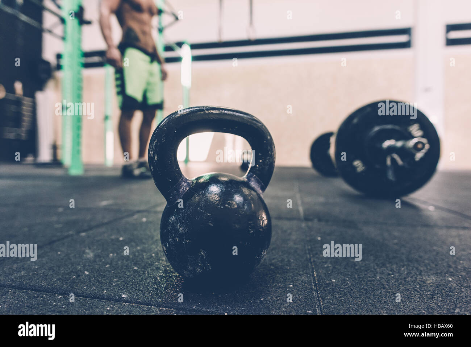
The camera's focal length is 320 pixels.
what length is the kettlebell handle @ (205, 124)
19.3 cm.
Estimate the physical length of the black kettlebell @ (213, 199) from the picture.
26.6 cm.
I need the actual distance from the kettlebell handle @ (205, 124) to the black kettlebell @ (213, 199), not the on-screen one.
11.6 cm.
